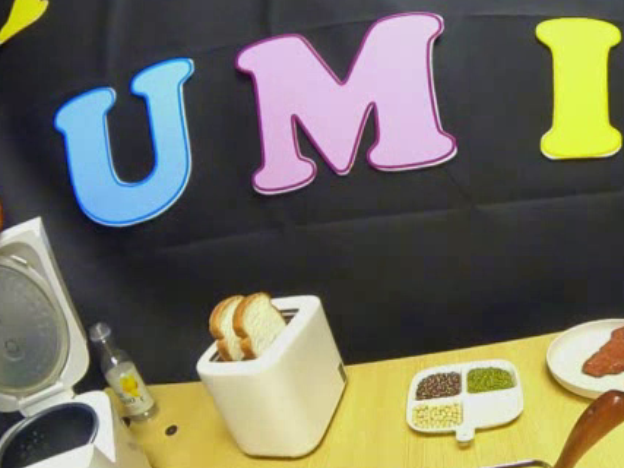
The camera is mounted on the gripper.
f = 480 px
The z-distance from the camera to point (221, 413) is 57.3 centimetres.
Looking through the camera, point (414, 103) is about 75.0 centimetres away.
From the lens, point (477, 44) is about 70.8 centimetres away.
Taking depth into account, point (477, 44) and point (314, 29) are 28.3 centimetres apart.
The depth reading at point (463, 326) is 81.7 centimetres.
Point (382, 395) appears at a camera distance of 64.7 centimetres.
